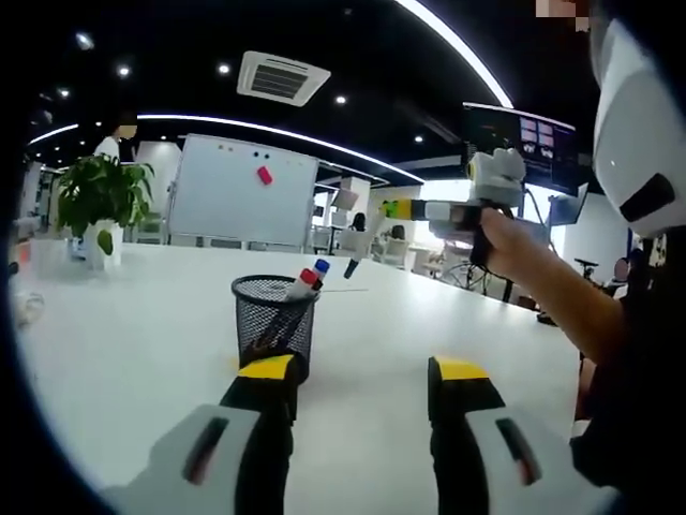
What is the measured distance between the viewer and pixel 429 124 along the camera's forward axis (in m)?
3.158

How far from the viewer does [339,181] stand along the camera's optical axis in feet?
20.252

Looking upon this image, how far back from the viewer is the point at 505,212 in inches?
9.09

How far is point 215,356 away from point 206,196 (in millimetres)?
1199

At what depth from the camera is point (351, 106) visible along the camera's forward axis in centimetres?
290.2

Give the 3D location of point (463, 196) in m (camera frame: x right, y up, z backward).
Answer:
(2.385, 1.459, -4.607)

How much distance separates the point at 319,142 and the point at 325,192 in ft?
7.110

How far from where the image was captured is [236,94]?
230.0cm

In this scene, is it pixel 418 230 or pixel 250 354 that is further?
pixel 418 230

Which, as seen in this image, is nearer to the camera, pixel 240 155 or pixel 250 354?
pixel 250 354

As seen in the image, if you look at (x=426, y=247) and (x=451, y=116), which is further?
(x=426, y=247)

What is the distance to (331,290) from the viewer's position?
0.597m

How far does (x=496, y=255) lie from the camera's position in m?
0.245

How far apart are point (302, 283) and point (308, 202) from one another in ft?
4.374

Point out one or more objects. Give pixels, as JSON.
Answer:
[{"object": "white table", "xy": [129, 322]}, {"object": "black mesh pen holder", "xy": [273, 317]}]

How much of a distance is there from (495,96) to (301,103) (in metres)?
2.346

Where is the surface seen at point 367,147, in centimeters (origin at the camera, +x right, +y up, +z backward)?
(19.7, 248.5, -452.7)

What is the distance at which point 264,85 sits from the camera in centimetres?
189.4
